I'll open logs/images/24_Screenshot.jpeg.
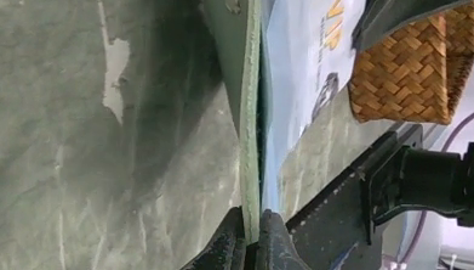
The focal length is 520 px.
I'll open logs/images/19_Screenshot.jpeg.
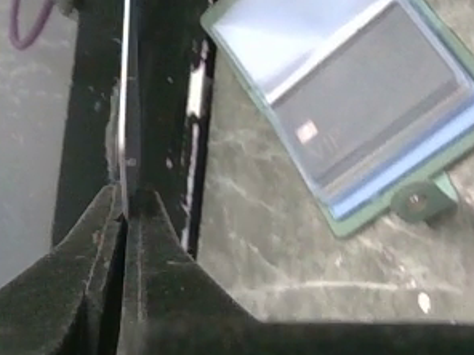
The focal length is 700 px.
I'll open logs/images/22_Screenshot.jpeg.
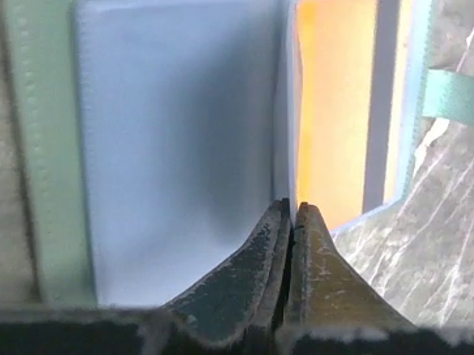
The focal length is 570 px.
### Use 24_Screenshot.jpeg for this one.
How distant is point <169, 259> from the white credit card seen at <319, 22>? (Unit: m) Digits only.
0.129

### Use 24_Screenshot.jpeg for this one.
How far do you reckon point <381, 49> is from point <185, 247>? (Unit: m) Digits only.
0.222

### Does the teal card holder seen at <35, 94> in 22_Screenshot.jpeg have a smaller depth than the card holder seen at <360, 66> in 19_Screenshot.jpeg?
yes

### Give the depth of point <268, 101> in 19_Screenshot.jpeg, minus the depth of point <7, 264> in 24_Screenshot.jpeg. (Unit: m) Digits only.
0.209

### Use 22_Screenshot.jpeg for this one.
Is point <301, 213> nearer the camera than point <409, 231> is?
yes

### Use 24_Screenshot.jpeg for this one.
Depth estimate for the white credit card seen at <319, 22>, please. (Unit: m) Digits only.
0.191

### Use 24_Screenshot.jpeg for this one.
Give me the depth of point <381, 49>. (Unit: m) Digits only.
0.388

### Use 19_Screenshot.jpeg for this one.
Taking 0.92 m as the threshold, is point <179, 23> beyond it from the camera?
no

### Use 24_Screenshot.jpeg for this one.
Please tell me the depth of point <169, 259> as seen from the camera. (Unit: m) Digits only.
0.246

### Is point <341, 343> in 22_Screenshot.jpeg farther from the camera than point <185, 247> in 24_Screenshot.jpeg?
no

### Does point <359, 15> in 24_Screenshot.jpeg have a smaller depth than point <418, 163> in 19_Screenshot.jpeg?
yes

